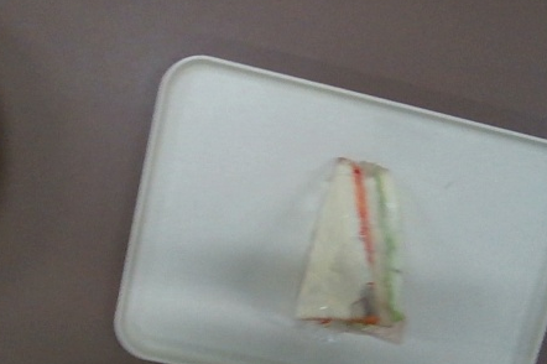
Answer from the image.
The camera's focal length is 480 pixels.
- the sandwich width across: 3.2 inches
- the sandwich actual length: 5.8 inches
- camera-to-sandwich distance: 16.6 inches
